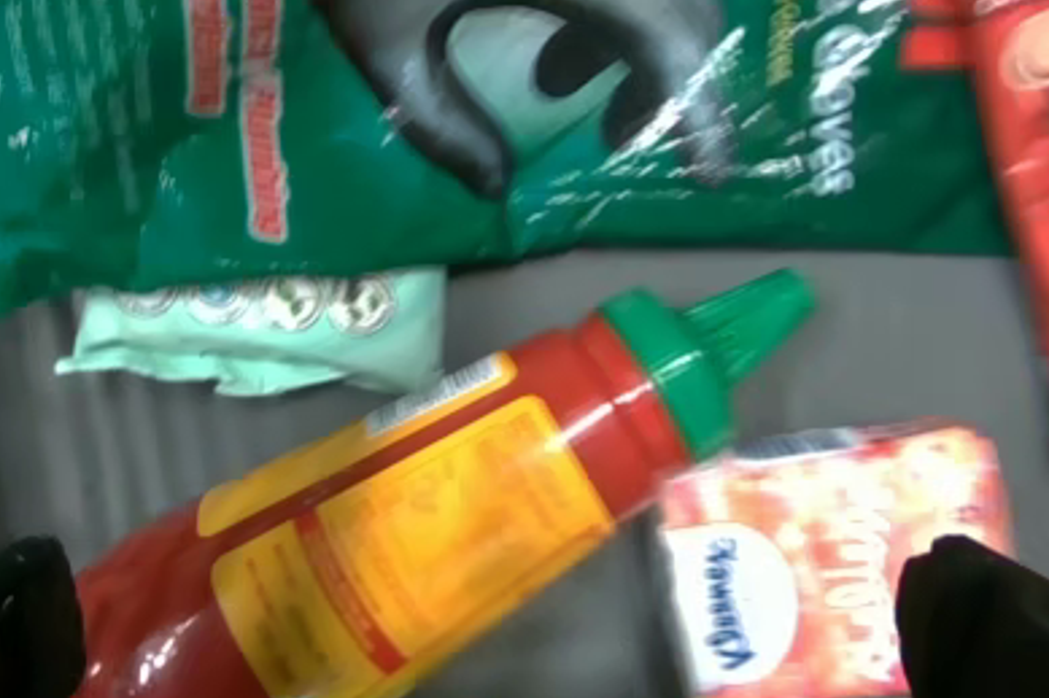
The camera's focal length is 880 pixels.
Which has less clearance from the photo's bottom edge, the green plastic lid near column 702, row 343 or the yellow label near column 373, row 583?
the yellow label
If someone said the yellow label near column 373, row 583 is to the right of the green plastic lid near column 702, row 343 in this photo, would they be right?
no
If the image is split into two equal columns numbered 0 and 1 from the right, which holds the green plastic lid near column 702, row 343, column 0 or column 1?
column 0
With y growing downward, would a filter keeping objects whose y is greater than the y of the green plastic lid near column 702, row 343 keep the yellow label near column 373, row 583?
yes
